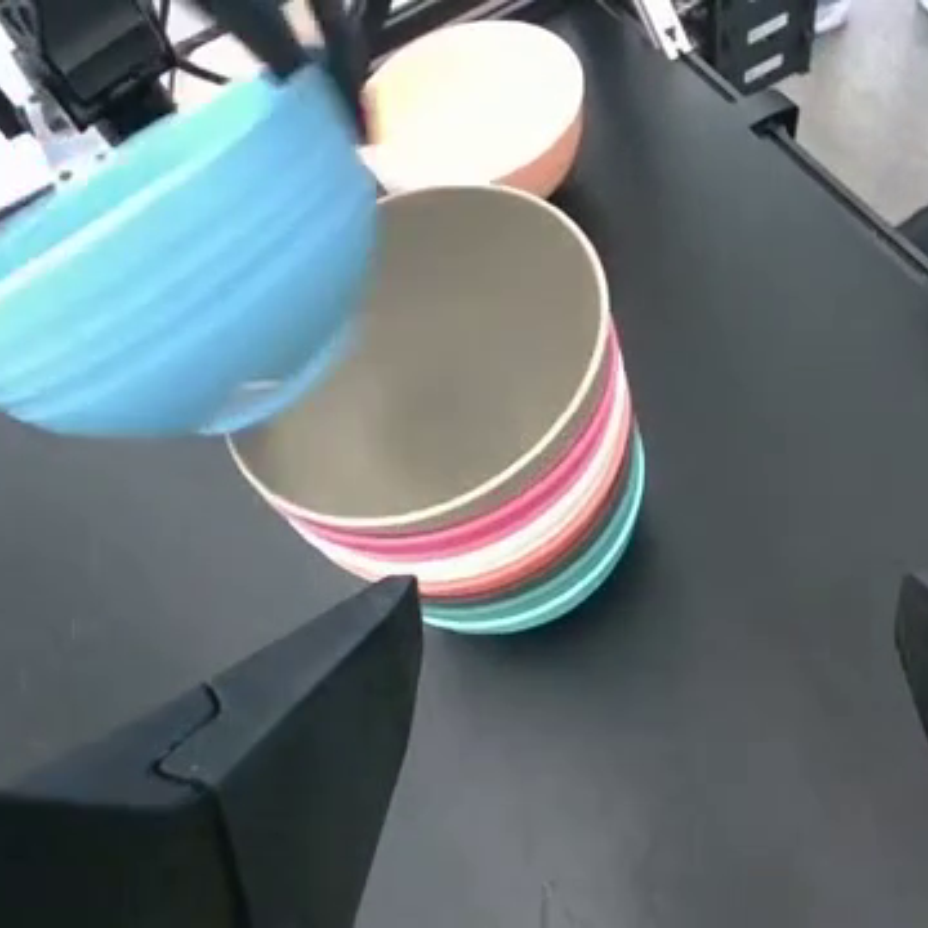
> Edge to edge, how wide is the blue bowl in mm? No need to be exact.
I'd say 116 mm.
